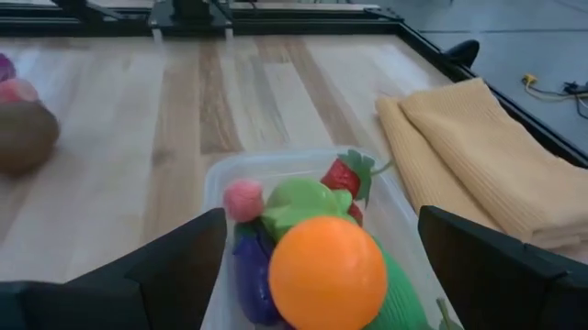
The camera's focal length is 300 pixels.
Q1. If motion from the brown kiwi's position to the orange ball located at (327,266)'s position continued one more equal step, would it end up to the right or left of the orange ball?
A1. right

Q2. If the brown kiwi slid sideways at a constant speed, which way, right or left, would get it out of the photo sooner?
A2. left

Q3. Ranking the objects by how close they appear to the image's bottom edge, closest first, does the orange ball rank above the brown kiwi?
A3. yes

Q4. By the rule that equal-sized things look smaller with distance, which of two equal-sized objects at these positions would seem smallest, the orange ball or the brown kiwi?
A4. the brown kiwi

